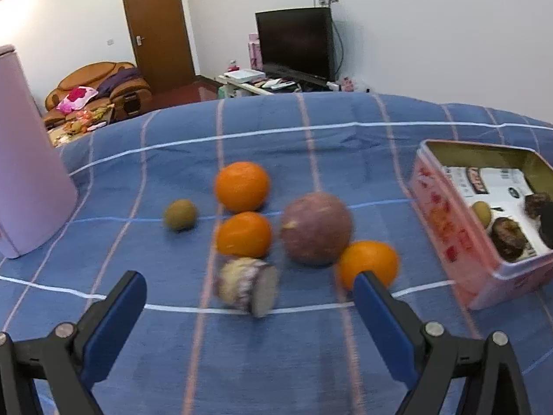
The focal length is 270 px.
comparing the small greenish fruit at (x=180, y=214) and the round purple-brown fruit at (x=316, y=228), the one that's actually smaller is the small greenish fruit.
The round purple-brown fruit at (x=316, y=228) lies, in relation to the small greenish fruit at (x=180, y=214), on the right side of it in the image.
